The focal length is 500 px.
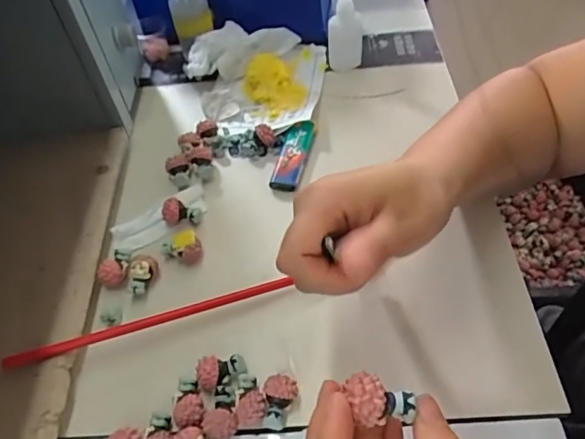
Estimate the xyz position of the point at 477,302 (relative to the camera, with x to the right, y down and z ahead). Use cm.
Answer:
(12.2, 5.5, 32.7)

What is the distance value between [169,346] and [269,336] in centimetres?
6.7

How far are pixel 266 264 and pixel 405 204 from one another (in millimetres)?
169

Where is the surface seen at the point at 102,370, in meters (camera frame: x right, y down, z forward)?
(-0.125, 0.100, 0.329)

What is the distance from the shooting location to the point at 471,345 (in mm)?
313

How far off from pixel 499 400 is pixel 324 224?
0.165 metres

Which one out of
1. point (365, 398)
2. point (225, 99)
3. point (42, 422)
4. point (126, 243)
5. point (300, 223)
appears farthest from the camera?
point (225, 99)

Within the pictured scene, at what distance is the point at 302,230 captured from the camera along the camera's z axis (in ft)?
0.724

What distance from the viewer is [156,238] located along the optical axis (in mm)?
385

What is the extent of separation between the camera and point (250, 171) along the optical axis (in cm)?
42.7

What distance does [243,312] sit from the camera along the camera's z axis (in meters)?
0.345

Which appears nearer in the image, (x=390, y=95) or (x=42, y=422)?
(x=42, y=422)

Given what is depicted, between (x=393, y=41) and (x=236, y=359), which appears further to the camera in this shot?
(x=393, y=41)

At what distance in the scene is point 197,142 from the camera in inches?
17.32

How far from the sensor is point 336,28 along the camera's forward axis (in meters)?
0.469

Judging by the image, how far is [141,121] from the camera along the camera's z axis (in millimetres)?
468

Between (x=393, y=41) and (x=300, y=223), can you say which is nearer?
(x=300, y=223)

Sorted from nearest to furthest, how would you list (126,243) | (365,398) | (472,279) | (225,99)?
(365,398) → (472,279) → (126,243) → (225,99)

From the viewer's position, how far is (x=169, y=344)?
33.4 centimetres

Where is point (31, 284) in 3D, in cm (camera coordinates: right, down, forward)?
(-18.3, 4.6, 35.2)

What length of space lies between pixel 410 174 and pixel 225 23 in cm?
33.8

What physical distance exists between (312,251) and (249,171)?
21.7 centimetres

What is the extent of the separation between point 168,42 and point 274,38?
0.392ft
